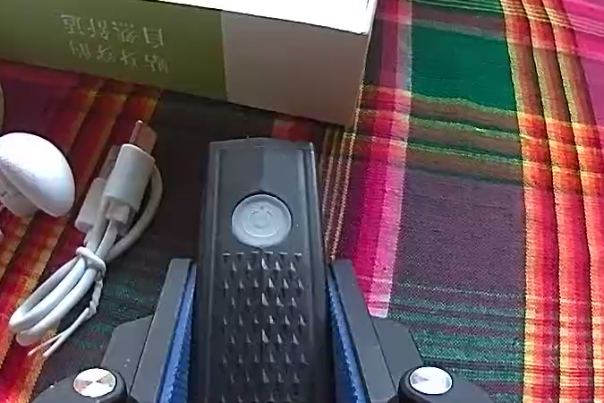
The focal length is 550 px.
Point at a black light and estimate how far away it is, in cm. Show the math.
Pixel: (260, 281)
Edge pixels: (196, 274), (326, 274)
Apparent span = 326 − 196 = 130 px
Actual span ≈ 2.7 cm
Distance from the camera = focal length × actual span ÷ apparent span = 550 × 2.7 ÷ 130 = 11.4 cm
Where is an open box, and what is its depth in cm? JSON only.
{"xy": [98, 26], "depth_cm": 15.2}
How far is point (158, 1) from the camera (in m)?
0.139
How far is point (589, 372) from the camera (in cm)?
11.0
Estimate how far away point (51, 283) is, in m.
0.123
